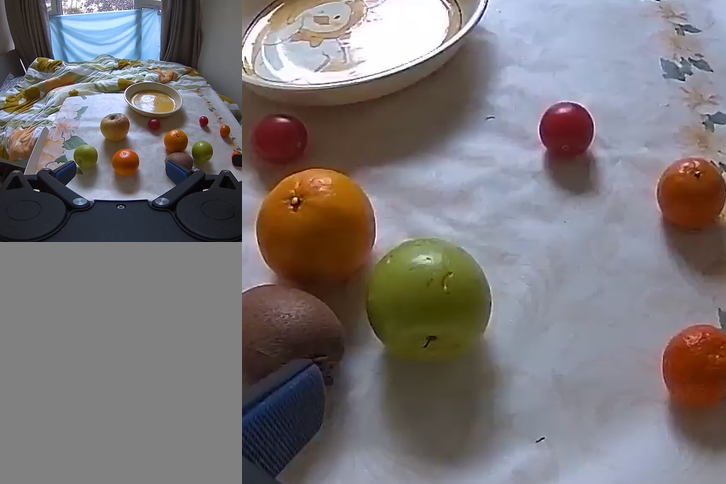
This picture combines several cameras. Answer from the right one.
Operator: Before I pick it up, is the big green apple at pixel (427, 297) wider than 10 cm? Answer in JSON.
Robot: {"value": false}
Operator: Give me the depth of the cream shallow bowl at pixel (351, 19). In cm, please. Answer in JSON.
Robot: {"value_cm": 42.9}
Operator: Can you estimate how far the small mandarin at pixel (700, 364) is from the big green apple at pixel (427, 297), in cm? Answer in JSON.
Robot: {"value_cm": 11.4}
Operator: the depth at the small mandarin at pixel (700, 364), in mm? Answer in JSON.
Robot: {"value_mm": 250}
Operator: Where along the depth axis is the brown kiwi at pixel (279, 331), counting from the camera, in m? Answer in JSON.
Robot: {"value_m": 0.240}
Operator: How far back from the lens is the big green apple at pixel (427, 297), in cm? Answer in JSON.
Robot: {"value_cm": 24.7}
